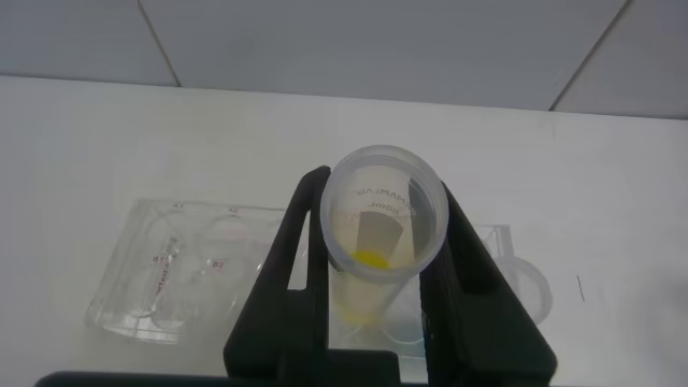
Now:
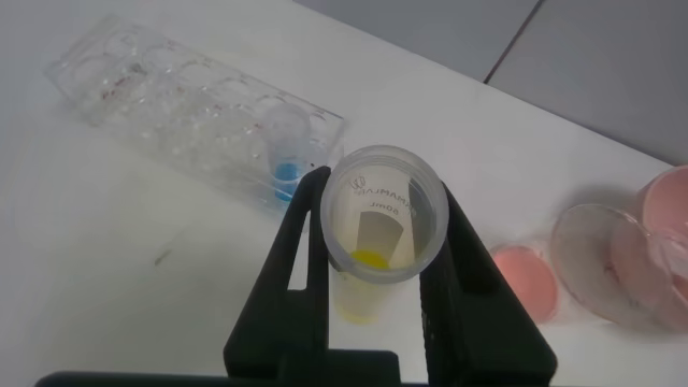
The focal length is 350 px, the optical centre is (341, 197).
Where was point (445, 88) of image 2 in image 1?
[522, 133]
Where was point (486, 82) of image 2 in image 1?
[552, 109]
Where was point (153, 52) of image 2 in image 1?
[188, 212]
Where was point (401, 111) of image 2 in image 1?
[496, 176]
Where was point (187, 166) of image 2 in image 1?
hidden
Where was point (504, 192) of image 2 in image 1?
[655, 228]
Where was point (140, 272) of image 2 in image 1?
out of view
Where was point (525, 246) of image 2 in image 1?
out of view
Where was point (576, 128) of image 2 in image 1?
[669, 127]
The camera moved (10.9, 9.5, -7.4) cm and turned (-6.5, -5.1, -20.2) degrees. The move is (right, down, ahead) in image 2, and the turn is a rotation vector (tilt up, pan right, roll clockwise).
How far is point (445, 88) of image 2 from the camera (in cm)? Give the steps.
Match in image 1: (522, 133)
Lens distortion: small
Corrected for the turn = (522, 133) rotated by (6.5, 5.1, 20.2) degrees = (586, 165)
Shift in x = 586 − 445 = 141 px
Pixels from centre = 586 − 341 = 245 px
Depth = (focal length × move right − pixels from centre × move ahead) ÷ shift = (350 × 10.9 − 245 × (-7.4)) ÷ 141 = (3815 − (-1813)) ÷ 141 = 5628 ÷ 141 = 39.9 cm
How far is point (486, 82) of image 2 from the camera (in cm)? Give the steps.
Match in image 1: (552, 109)
Lens distortion: small
Corrected for the turn = (552, 109) rotated by (6.5, 5.1, 20.2) degrees = (629, 152)
Shift in x = 629 − 486 = 143 px
Pixels from centre = 629 − 341 = 288 px
Depth = (focal length × move right − pixels from centre × move ahead) ÷ shift = (350 × 10.9 − 288 × (-7.4)) ÷ 143 = (3815 − (-2131.2)) ÷ 143 = 5946.2 ÷ 143 = 41.6 cm
